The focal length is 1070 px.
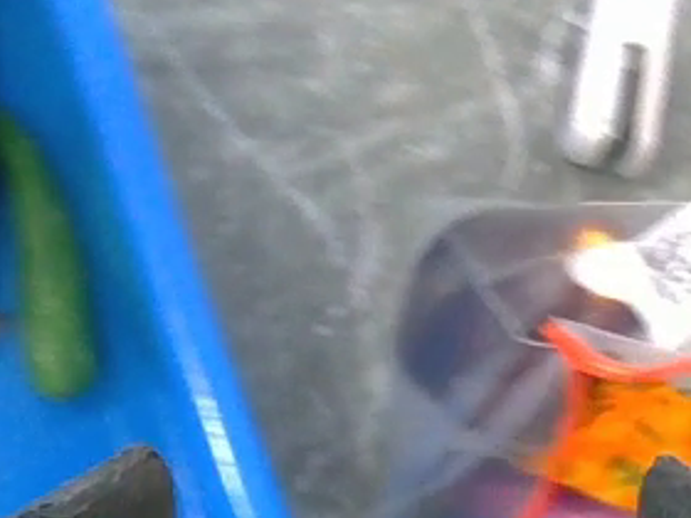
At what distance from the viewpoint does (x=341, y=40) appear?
1.675 ft

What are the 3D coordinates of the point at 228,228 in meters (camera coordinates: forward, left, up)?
(0.466, 0.049, 0.012)

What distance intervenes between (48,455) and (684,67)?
34.9 centimetres

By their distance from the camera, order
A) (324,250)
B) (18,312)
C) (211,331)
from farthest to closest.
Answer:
(324,250) → (18,312) → (211,331)

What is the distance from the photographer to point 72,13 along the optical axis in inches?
13.80

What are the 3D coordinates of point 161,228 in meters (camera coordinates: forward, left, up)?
(0.326, 0.054, 0.009)

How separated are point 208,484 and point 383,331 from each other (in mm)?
163

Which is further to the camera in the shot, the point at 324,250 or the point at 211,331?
the point at 324,250

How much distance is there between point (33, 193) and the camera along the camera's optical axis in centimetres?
43.0

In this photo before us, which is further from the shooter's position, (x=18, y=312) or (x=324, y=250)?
(x=324, y=250)

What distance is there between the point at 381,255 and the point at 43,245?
0.140 meters

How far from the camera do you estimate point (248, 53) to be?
19.77 inches

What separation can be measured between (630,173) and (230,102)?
184 mm

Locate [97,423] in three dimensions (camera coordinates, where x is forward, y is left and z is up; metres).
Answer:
(0.422, 0.095, -0.064)

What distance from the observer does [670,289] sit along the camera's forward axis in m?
0.209

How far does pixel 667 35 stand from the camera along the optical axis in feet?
1.633

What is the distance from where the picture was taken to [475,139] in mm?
498

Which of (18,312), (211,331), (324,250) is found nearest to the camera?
(211,331)

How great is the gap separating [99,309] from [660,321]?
0.264 m

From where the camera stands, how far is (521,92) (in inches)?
20.09

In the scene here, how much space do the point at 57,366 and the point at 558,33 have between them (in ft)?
0.942

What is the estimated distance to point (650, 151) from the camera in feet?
1.557
